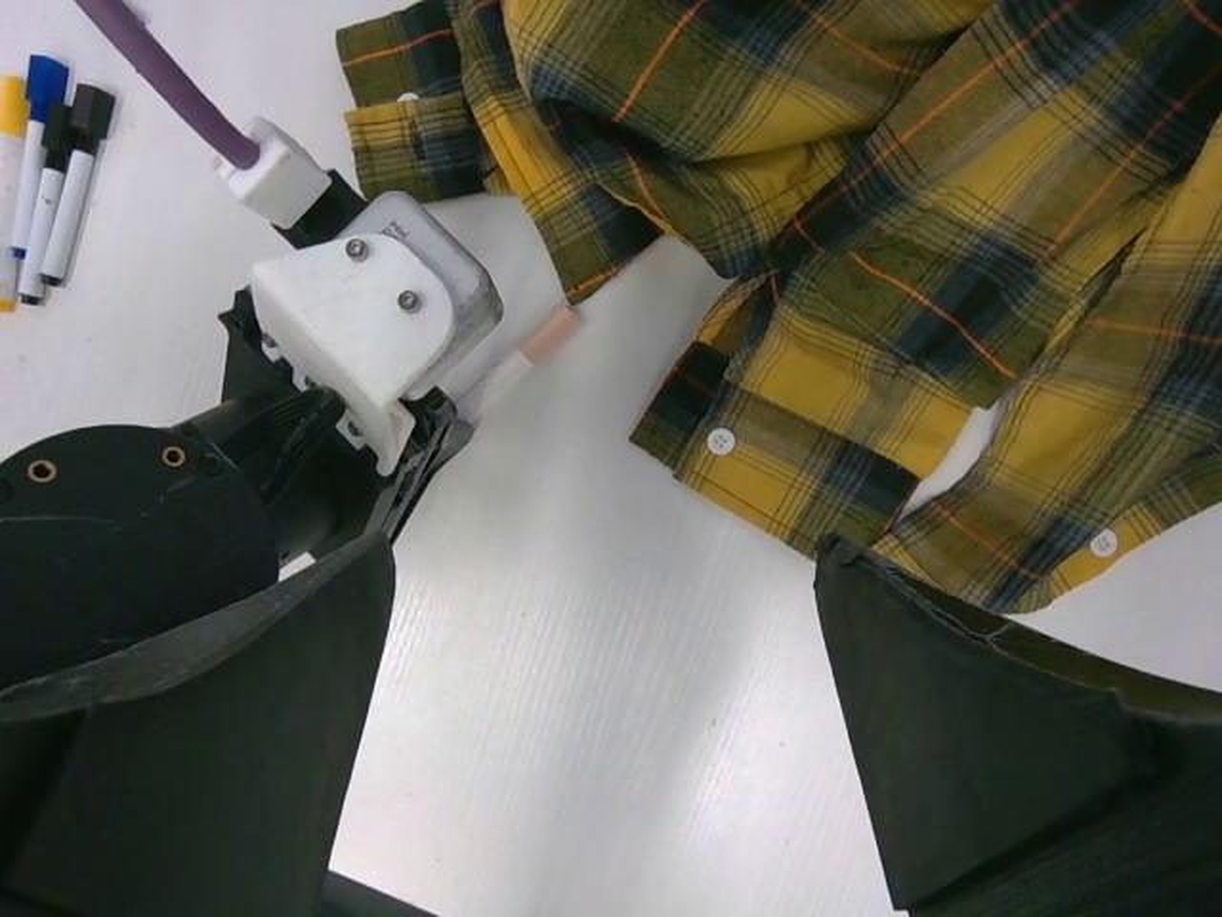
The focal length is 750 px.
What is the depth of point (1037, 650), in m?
0.088
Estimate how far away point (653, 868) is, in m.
0.350
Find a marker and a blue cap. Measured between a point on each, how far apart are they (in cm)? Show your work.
Marker: pixel (90, 104), depth: about 37.6 cm
Blue cap: pixel (48, 75), depth: about 38.3 cm
Offset across the image: about 3.1 cm
Depth offset = 38.3 - 37.6 = 0.7 cm
Total distance = sqrt(offset across the image^2 + depth offset^2) = sqrt(3.1^2 + 0.7^2) = 3.2 cm
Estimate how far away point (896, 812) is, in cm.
10.8
